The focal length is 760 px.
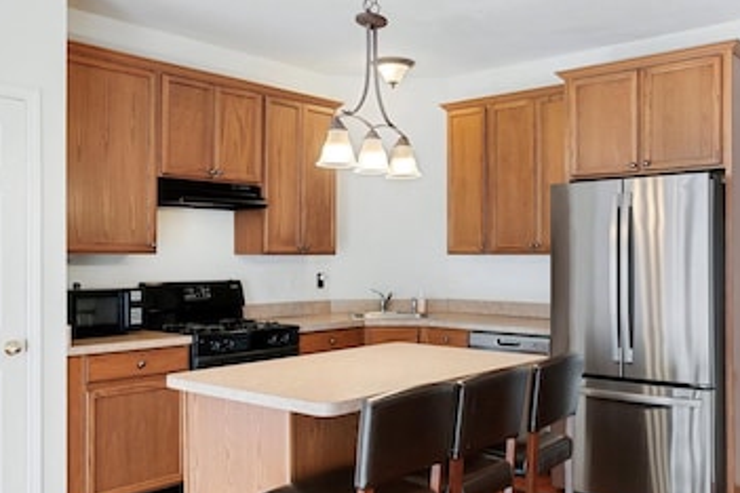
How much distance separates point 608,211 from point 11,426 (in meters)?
3.07

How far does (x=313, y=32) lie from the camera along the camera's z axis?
4773mm

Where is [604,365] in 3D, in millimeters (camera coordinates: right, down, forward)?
(1264, 642, 3993)

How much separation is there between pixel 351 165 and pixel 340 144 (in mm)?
99

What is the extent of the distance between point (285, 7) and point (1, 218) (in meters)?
1.87

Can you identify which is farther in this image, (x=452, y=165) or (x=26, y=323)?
(x=452, y=165)

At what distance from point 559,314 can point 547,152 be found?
50.7 inches

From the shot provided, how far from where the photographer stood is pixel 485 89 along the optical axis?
18.7 ft

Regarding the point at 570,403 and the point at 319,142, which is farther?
the point at 319,142

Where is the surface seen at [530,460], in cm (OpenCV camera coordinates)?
(58, 77, 267)

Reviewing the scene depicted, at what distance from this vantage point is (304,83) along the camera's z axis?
5735mm

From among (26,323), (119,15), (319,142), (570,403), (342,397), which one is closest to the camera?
(342,397)

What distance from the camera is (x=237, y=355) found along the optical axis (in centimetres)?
433

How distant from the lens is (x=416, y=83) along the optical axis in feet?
19.8

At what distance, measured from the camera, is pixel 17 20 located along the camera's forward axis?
3512 millimetres

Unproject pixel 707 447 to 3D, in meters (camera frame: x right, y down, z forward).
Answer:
(1.68, 1.00, 3.63)

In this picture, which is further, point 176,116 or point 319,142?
point 319,142

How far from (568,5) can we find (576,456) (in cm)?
247

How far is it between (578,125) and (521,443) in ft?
7.32

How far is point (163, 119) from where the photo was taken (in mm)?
4443

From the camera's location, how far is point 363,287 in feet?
19.7

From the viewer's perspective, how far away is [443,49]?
513 cm

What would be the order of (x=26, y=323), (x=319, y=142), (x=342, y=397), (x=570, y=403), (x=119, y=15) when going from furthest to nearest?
(x=319, y=142) → (x=119, y=15) → (x=26, y=323) → (x=570, y=403) → (x=342, y=397)
